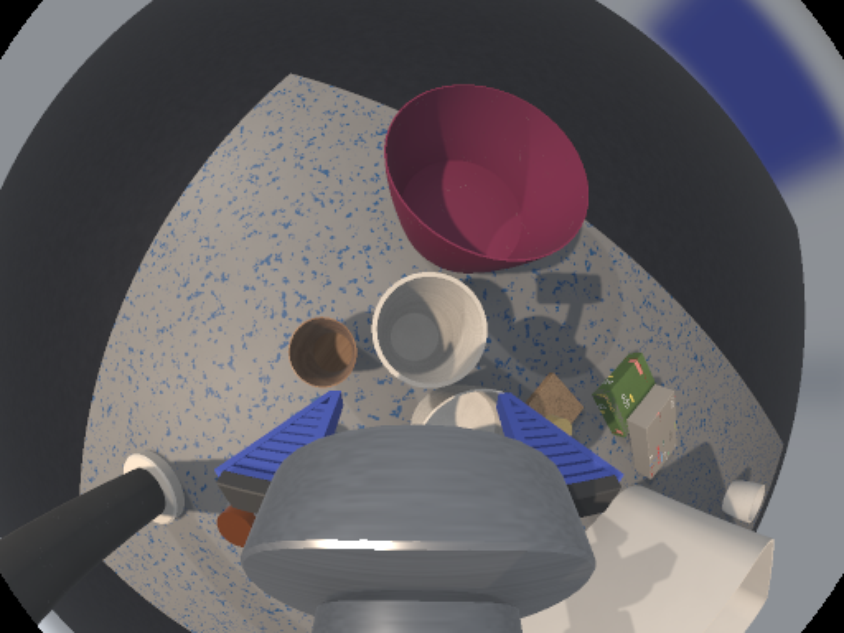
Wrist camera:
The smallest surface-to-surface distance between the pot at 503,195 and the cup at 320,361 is 8.6 cm.
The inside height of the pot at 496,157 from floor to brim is 10.0 cm.
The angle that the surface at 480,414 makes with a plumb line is 90 deg.
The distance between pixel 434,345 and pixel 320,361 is 10.6 cm.
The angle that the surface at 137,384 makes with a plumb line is 90 deg.
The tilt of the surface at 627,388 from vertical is 89 deg.
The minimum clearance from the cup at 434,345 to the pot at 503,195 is 1.9 cm.
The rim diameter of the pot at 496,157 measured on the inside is 16.4 cm.
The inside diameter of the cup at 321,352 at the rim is 5.1 cm.
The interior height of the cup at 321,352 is 5.2 cm.
